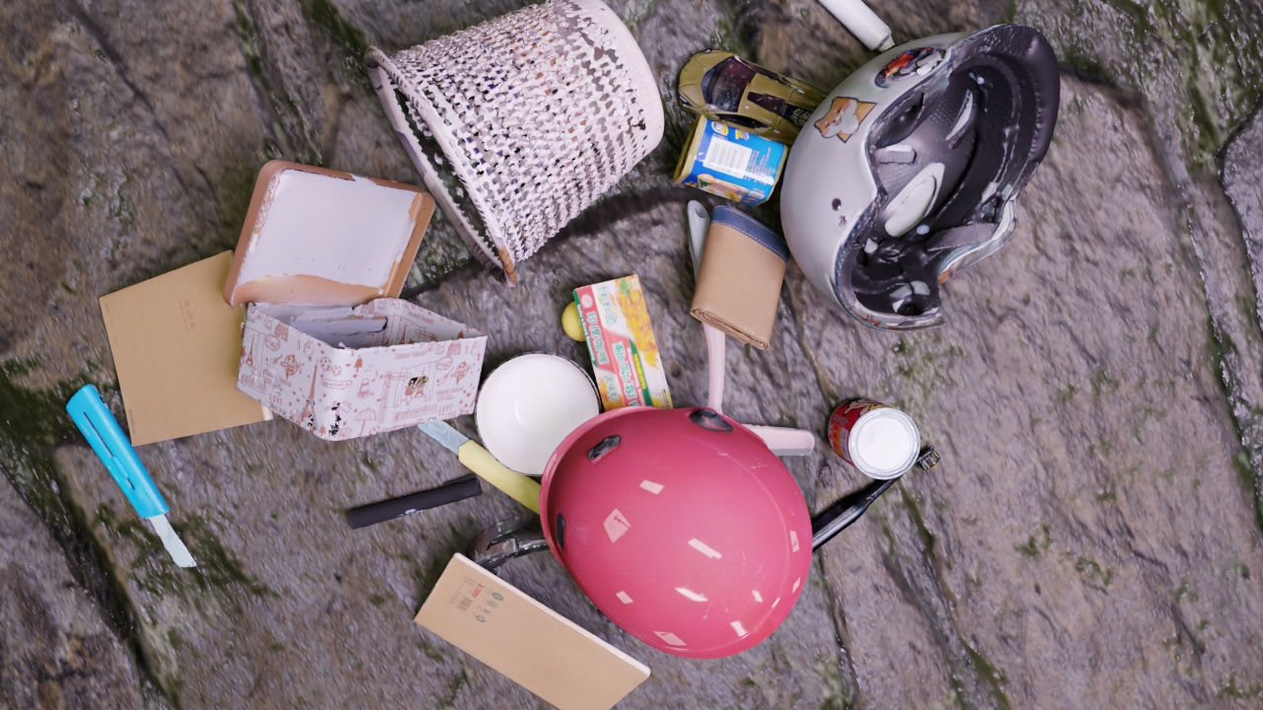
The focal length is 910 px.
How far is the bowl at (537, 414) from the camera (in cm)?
86.2
